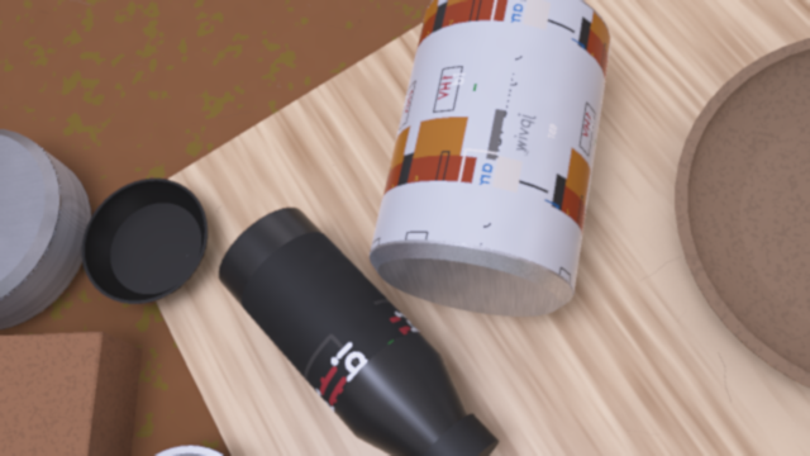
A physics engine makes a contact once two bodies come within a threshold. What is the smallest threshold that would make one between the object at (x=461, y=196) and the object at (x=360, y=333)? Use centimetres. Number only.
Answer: 0.4
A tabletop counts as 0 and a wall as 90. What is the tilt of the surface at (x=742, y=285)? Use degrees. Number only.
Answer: 26
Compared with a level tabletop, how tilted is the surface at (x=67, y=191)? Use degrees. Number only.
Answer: 90
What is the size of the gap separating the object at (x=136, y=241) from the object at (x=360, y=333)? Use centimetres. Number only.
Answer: 1.8
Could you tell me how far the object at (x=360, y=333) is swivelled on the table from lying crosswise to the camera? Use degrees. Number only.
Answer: 47
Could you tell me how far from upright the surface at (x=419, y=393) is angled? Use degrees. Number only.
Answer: 63
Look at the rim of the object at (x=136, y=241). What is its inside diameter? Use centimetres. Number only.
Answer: 5.4
